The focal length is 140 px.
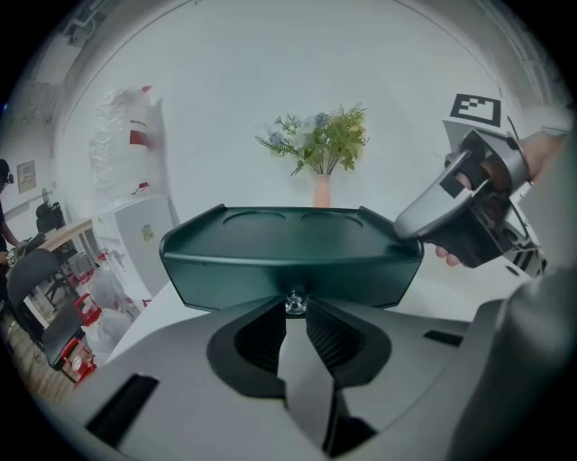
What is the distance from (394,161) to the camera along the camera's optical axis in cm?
44.2

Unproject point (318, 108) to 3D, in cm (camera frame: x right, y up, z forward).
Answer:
(9.8, 42.4, 38.2)

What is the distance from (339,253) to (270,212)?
0.123 meters

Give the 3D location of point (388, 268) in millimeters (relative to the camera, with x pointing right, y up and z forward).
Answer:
(83, -35, 100)

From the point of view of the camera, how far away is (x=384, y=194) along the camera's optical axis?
49.6cm

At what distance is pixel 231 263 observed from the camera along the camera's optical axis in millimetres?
94

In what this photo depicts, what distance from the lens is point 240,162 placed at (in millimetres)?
463

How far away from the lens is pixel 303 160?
378 mm

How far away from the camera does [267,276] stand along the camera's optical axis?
112mm

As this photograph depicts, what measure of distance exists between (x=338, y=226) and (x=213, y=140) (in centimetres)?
55.9

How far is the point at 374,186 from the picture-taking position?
48.7 centimetres

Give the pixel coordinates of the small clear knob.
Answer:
(295,303)

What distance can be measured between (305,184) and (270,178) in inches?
5.22

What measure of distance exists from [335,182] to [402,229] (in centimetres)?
42.6

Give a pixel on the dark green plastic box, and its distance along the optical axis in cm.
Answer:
(288, 262), 10.9 cm

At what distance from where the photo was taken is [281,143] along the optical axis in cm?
33.8

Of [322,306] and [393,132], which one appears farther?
[393,132]

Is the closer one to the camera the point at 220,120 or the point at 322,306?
the point at 322,306
